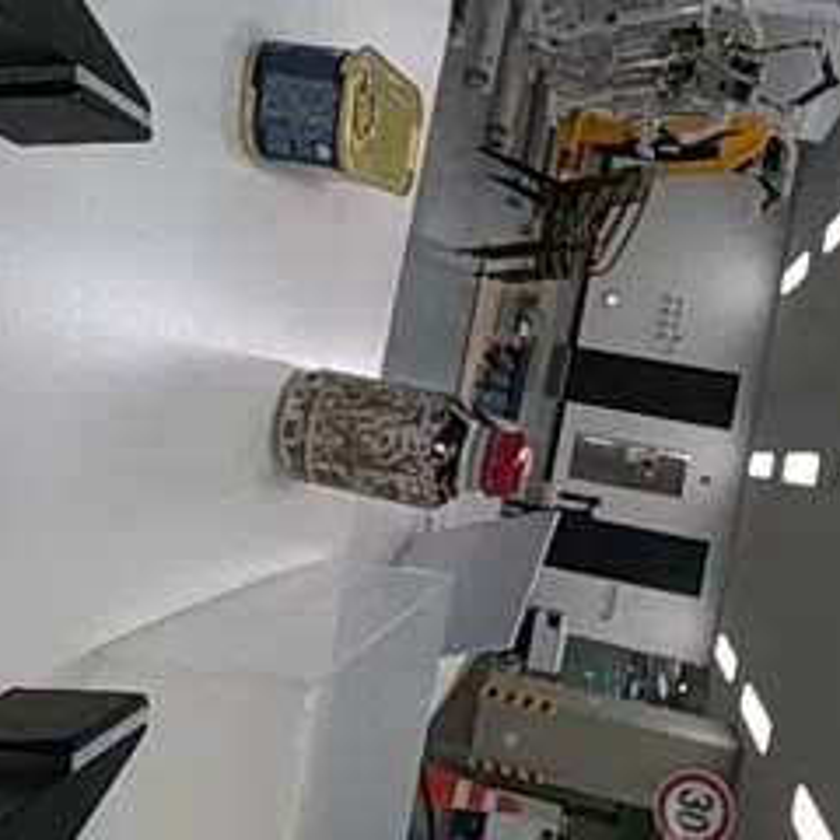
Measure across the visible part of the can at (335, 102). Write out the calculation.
Actual size: about 4.8 cm
Edges: (330, 167), (340, 49)
Size in the image = sqrt((340 - 330)^2 + (167 - 49)^2) = 118 px
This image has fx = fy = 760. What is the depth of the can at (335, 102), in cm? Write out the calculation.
Distance = focal length * actual size / size in the image = 760 * 4.8 / 118 = 30.9 cm
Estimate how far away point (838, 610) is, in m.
5.437
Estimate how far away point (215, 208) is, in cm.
32.3
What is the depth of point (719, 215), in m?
9.899
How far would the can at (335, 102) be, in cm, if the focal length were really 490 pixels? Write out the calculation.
Distance = focal length * actual size / size in the image = 490 * 4.8 / 118 = 19.9 cm
